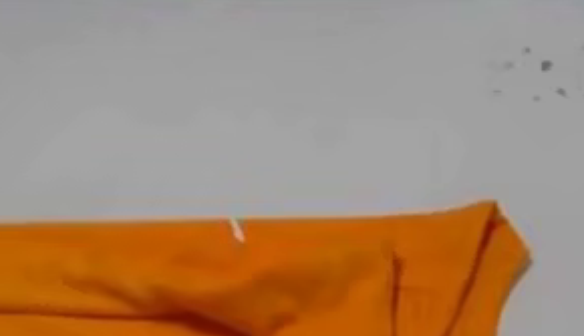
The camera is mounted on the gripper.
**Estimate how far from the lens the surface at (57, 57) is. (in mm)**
666 millimetres

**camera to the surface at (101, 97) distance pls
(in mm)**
584 millimetres

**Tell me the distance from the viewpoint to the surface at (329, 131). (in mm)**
493 millimetres

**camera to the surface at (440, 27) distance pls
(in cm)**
61.3 centimetres

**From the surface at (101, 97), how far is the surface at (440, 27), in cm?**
30.6 centimetres

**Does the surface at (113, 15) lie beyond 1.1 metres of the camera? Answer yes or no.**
no

